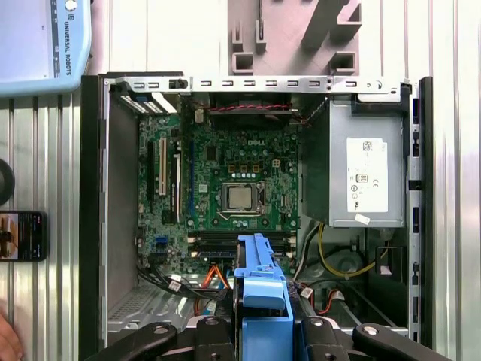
Q: Compared to 3 cm, is the small white sticker @ [366, 153] wider?
[A] No [B] Yes
A: B
Q: What is the real-world size of the small white sticker @ [366, 153] at its longest?
[A] 30 cm [B] 15 cm [C] 4 cm [D] 8 cm
A: D
Q: Find the distance between the circuit board @ [209, 180] and the camera.
[A] 86 cm [B] 45 cm [C] 165 cm
A: B
